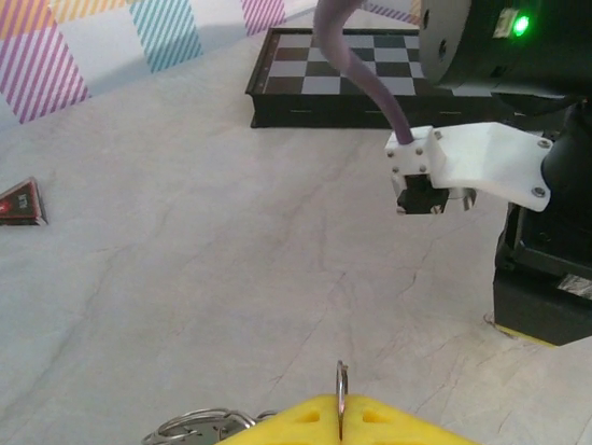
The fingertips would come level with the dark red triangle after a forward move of 291 mm.
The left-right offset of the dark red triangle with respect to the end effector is 285 mm left.
